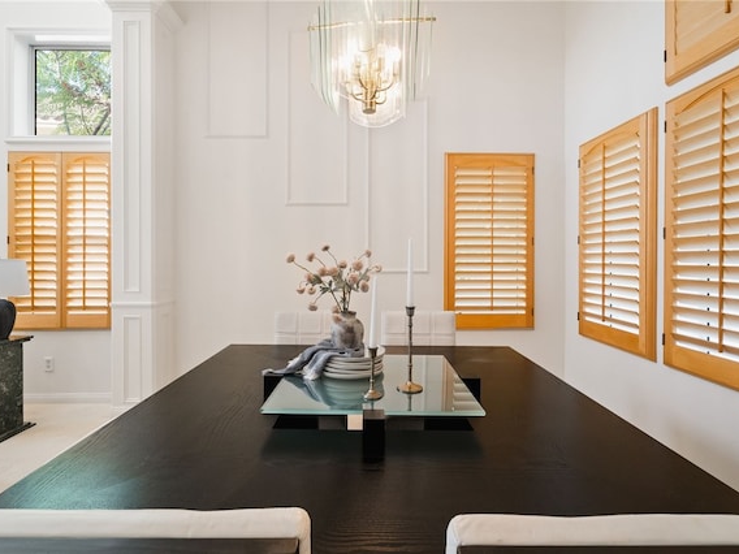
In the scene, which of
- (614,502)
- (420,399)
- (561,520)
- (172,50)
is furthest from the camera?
(172,50)

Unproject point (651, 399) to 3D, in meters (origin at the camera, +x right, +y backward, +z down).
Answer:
(1.49, -2.69, 0.65)

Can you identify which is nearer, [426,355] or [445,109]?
[426,355]

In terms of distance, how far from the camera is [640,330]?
8.97 feet

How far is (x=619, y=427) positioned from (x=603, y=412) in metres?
0.13

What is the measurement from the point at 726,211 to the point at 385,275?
7.71 ft

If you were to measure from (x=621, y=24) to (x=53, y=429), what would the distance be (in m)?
4.49

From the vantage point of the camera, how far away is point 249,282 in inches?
157

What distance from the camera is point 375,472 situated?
1113 mm

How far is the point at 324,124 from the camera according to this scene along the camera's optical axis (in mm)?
3938

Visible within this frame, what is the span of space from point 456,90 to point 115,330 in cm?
308

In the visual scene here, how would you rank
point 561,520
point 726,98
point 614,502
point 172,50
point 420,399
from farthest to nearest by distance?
point 172,50 → point 726,98 → point 420,399 → point 614,502 → point 561,520

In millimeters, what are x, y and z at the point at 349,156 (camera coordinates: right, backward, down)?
(-153, -3941, -921)

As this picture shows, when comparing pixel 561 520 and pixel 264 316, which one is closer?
pixel 561 520

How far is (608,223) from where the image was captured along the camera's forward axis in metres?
3.13

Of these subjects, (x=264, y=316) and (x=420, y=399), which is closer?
(x=420, y=399)

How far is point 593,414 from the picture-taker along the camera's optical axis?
5.00ft

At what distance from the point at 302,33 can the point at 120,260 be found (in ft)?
7.08

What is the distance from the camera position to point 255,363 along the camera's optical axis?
2297mm

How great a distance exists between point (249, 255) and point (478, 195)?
1813 millimetres

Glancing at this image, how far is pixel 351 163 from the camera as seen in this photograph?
395cm

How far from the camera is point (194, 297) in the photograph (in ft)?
13.1

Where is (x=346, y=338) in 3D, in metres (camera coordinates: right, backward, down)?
(-0.09, -1.96, 0.23)
